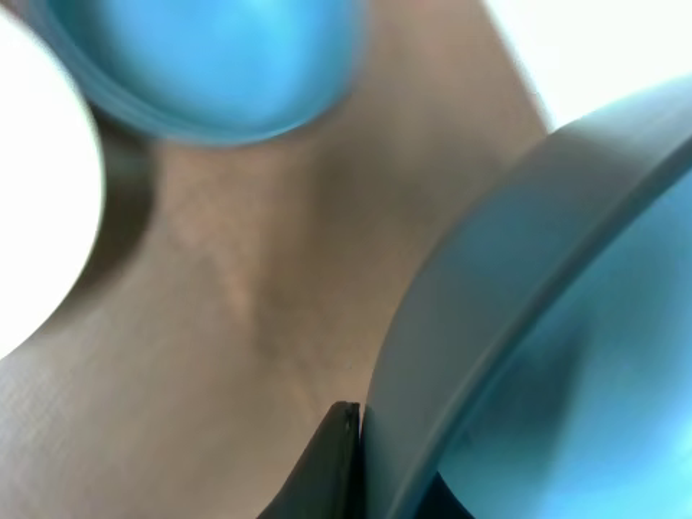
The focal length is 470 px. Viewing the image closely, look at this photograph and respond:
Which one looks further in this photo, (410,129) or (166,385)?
(410,129)

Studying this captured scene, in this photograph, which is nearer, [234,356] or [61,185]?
[61,185]

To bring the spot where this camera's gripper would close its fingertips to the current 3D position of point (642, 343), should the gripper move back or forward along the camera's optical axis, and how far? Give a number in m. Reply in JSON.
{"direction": "forward", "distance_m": 0.024}

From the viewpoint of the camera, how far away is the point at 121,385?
26.0 cm

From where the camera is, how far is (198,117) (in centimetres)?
28.5

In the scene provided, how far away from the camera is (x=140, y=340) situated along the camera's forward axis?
0.266 meters

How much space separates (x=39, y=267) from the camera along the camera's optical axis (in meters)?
0.223

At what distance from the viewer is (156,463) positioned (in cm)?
26.4

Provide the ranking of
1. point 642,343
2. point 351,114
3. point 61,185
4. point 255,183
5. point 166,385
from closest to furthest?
point 642,343 → point 61,185 → point 166,385 → point 255,183 → point 351,114

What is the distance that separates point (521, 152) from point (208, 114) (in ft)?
0.920

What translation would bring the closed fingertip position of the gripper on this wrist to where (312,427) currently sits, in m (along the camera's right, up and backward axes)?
(-0.024, -0.077, -0.215)

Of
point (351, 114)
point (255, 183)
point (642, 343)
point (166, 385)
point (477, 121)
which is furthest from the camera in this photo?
point (477, 121)

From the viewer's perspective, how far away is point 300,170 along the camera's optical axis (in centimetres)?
32.1

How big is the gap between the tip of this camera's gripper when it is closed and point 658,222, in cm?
8.4

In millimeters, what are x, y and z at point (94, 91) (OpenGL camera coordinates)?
(-111, 74, -207)

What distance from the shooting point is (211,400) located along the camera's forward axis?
28.2 centimetres

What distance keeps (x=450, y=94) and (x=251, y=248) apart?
0.217m

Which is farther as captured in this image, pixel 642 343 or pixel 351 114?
pixel 351 114

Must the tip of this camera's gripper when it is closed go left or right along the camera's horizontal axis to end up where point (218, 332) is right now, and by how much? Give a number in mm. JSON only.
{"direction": "left", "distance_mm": 79}

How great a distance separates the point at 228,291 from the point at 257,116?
0.356 ft

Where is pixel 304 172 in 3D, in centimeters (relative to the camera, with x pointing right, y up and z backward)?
(-2.8, 6.0, -32.2)

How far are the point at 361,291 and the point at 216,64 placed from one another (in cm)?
17.8

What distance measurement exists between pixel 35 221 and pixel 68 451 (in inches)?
4.77

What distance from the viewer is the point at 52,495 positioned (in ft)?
0.788

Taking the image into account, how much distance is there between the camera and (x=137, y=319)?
0.874ft

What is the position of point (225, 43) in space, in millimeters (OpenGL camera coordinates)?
(-77, 138, -301)

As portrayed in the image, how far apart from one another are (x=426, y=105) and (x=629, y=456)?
30.8 centimetres
